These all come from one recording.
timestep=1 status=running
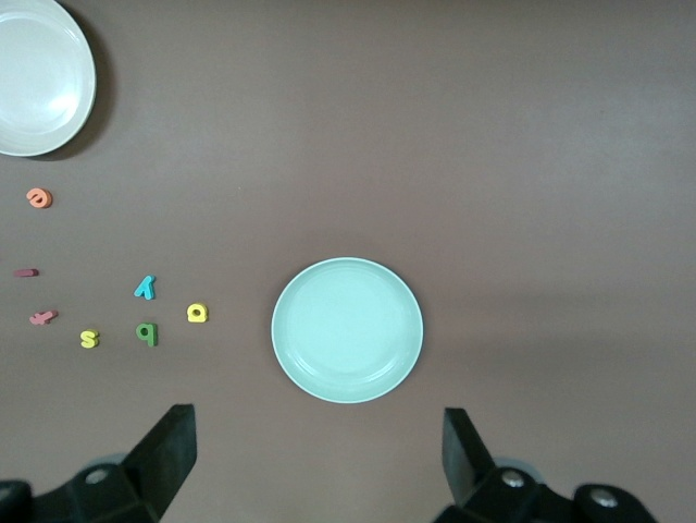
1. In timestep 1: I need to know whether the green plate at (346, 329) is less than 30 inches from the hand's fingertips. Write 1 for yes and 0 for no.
1
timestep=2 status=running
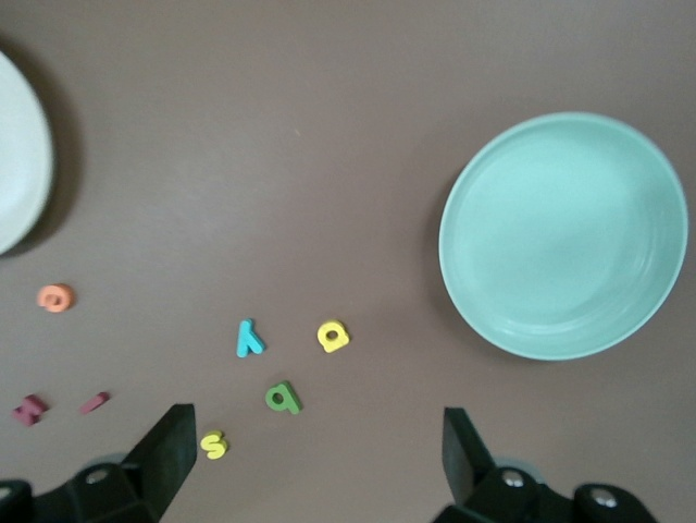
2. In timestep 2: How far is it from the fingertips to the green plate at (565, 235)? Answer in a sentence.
The gap between the jaw tips and the green plate at (565, 235) is about 11.3 inches.
